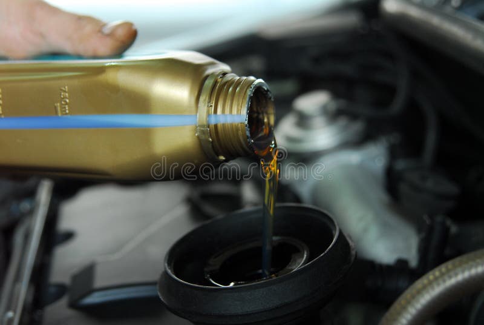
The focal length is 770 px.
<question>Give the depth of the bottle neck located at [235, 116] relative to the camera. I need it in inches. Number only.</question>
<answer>13.4</answer>
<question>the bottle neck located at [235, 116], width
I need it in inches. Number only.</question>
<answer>1.5</answer>
